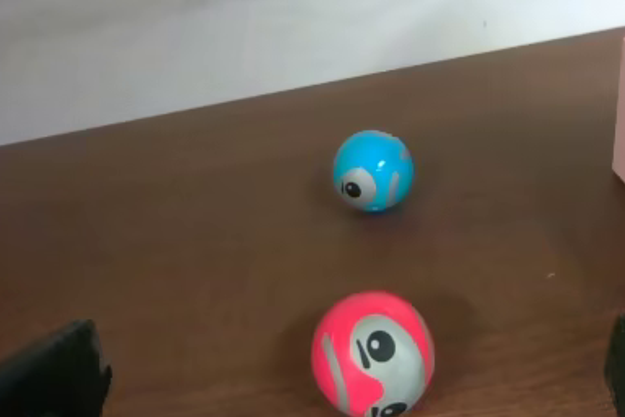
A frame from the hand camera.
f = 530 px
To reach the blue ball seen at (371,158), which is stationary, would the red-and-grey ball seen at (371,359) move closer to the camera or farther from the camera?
Farther.
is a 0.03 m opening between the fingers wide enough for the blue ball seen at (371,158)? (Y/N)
N.
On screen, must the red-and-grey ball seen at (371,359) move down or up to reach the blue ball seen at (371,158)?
Up.
